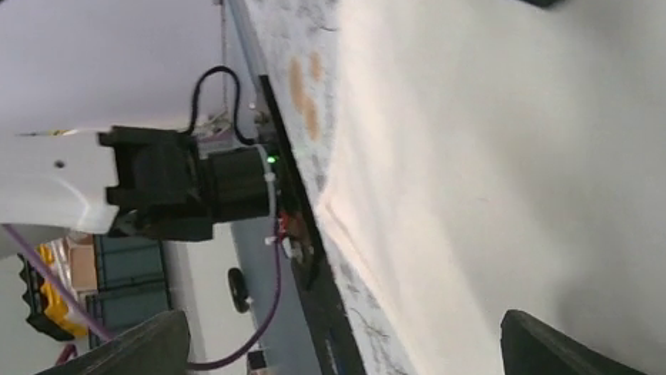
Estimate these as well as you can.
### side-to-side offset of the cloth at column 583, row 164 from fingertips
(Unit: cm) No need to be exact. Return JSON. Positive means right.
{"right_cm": 6}

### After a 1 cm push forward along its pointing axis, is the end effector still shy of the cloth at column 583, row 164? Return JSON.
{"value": true}

